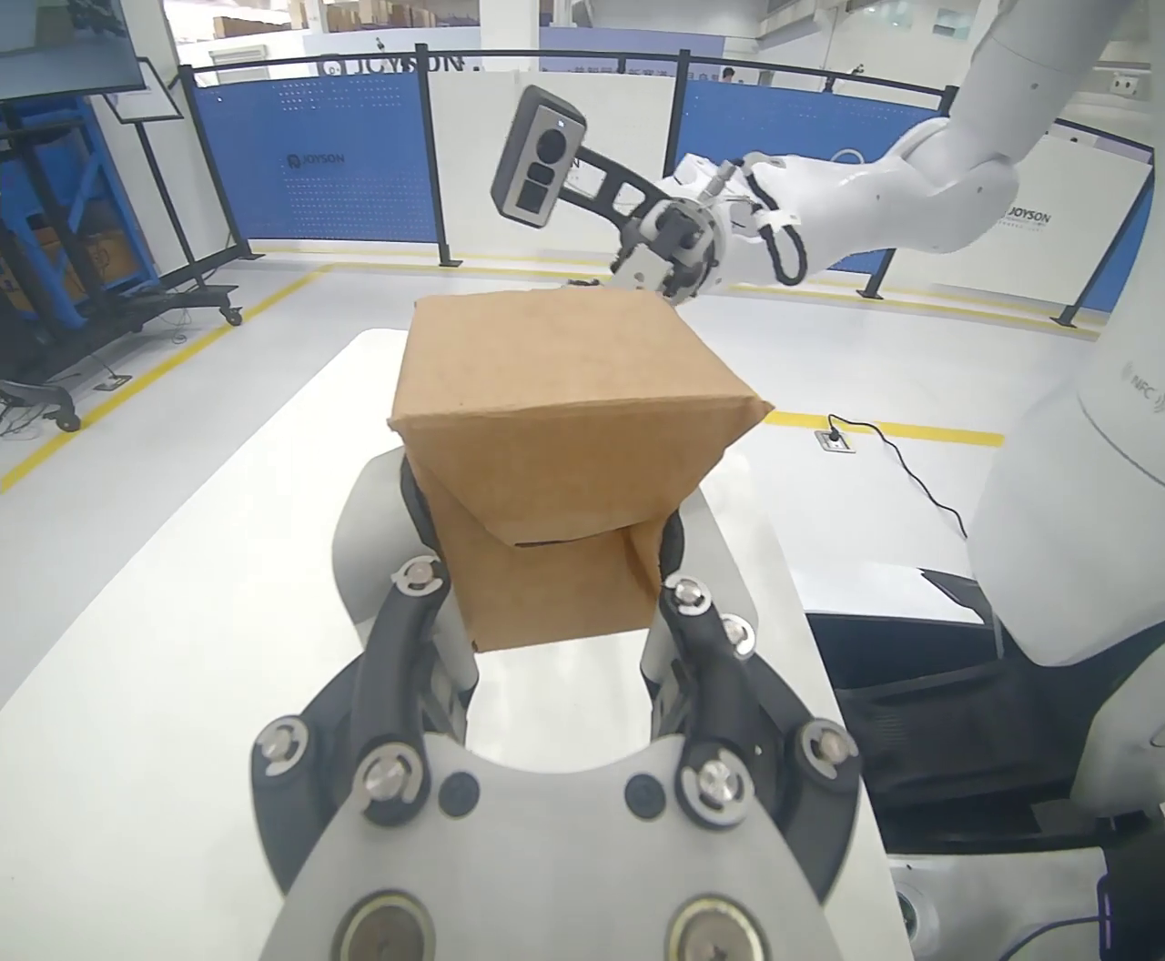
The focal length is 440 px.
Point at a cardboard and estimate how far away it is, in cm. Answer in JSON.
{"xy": [556, 421], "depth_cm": 8.4}
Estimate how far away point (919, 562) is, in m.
1.191
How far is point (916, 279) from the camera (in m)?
2.850
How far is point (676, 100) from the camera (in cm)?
230.6
